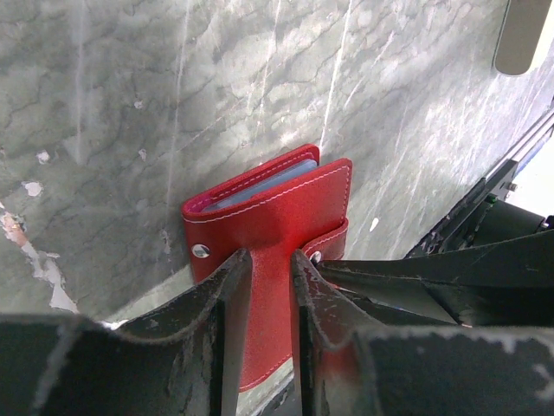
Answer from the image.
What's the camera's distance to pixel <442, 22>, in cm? 21.1 cm
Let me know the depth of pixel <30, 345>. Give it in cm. 3.3 cm
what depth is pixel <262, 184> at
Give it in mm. 150 mm
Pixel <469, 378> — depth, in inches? 1.2 in
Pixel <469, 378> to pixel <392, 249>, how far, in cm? 27.7 cm
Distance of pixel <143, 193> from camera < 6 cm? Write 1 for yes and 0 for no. 0
